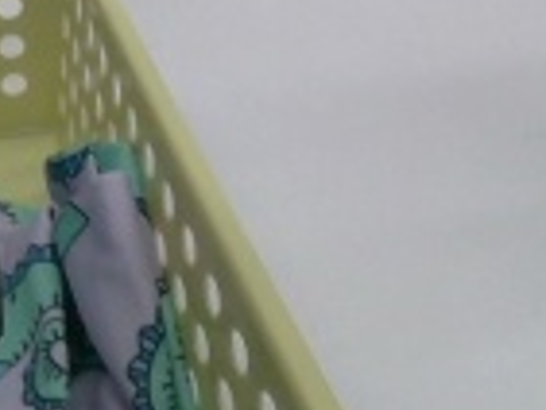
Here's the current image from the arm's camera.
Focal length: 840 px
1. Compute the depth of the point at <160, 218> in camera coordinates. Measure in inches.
I'd say 7.9 in.
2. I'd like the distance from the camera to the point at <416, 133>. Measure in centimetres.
About 34.5 cm.
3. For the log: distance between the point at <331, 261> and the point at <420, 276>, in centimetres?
3.0 cm
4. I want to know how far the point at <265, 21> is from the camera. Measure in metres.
0.395 m.
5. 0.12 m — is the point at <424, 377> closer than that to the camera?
No
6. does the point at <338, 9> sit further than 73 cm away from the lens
No
